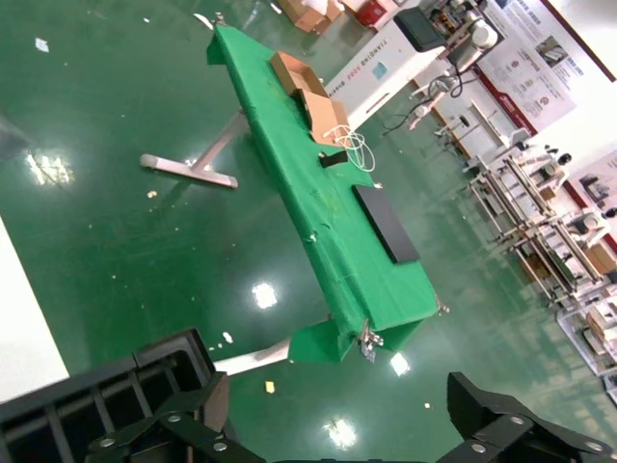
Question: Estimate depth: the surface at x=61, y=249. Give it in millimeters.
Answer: Roughly 1270 mm from the viewpoint.

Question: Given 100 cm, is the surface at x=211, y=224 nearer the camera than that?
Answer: No.

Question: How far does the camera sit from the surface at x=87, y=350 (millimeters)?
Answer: Its depth is about 1155 mm.

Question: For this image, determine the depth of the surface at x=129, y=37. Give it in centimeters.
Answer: Depth: 218.7 cm.

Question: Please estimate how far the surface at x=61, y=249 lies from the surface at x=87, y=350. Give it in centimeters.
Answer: It's about 36.4 cm.

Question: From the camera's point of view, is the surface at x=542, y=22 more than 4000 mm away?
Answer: Yes.

